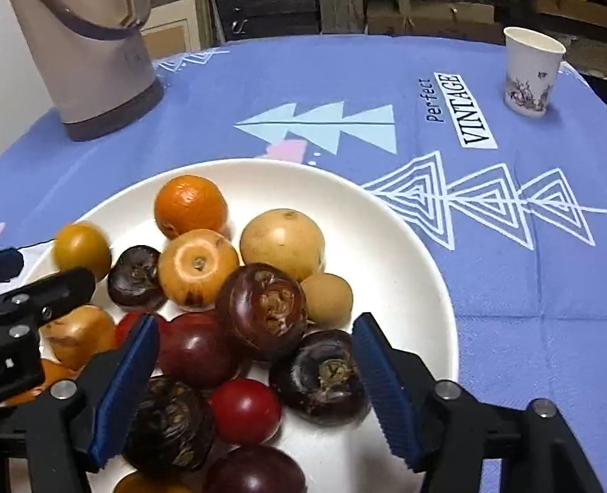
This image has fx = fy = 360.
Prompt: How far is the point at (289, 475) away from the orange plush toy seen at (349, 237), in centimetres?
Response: Can't see any orange plush toy

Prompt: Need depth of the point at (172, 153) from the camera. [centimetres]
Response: 33.1

